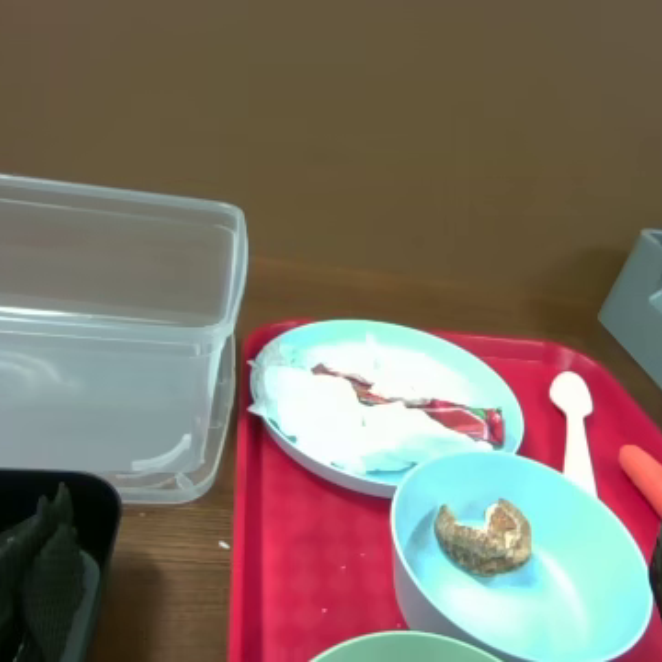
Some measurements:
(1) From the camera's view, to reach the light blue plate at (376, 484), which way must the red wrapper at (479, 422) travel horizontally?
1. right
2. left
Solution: 2. left
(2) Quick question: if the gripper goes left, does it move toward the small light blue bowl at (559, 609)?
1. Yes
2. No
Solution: 2. No
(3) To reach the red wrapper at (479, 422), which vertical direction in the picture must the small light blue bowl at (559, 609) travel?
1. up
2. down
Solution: 1. up
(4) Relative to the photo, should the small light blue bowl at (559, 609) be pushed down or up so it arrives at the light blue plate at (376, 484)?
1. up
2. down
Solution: 1. up
